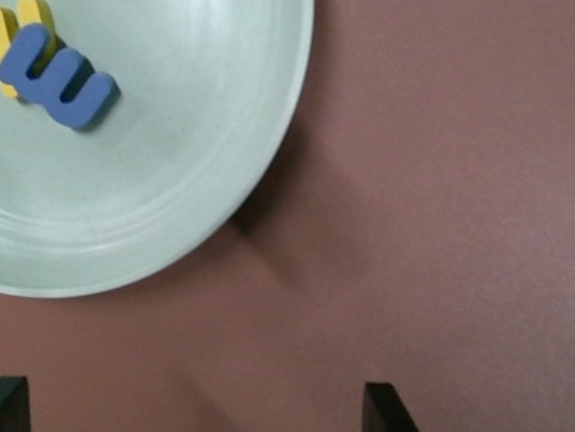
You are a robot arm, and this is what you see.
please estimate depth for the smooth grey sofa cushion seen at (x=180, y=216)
Not visible
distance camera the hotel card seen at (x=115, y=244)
Hotel card not visible
